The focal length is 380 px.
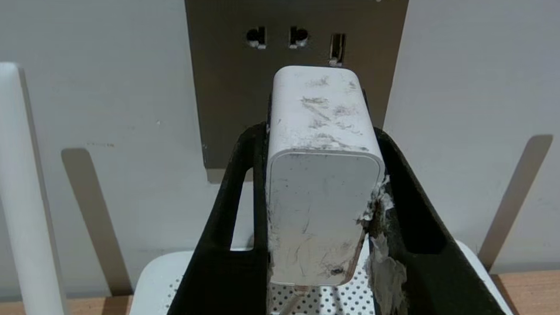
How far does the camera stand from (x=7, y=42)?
15.7 centimetres

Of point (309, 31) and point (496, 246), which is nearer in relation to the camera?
point (309, 31)

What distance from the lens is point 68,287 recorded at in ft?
0.812

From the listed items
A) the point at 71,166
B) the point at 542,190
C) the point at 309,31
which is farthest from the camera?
the point at 542,190

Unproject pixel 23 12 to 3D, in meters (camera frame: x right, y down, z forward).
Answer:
(-0.102, -0.058, 0.151)

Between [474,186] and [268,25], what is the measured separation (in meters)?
0.158

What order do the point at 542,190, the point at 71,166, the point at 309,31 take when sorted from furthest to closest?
the point at 542,190
the point at 71,166
the point at 309,31

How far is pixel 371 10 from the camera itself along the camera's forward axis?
15.1cm

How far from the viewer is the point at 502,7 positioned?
165 mm

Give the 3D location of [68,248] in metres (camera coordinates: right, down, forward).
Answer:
(-0.126, 0.055, 0.228)

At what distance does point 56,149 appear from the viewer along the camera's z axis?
188 mm

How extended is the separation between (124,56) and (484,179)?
204 mm

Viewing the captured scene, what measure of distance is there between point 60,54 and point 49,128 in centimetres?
4.0

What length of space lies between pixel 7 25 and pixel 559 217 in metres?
0.324

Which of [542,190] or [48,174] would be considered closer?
[48,174]

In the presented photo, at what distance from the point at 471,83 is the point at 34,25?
0.197m

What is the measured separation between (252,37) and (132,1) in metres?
0.050

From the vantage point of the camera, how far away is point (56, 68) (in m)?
0.165

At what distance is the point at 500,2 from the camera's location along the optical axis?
16.4cm

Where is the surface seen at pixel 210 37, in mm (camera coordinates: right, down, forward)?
(-28, -48, 152)

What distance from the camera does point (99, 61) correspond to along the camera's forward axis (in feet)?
0.539

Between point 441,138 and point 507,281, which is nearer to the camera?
point 441,138

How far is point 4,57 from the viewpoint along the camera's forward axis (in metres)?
0.160
